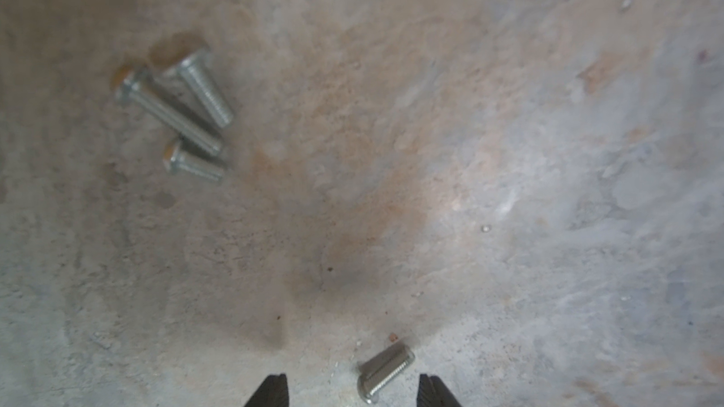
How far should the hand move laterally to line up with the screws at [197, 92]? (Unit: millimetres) left 35mm
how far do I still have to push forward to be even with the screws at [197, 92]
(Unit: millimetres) 8mm
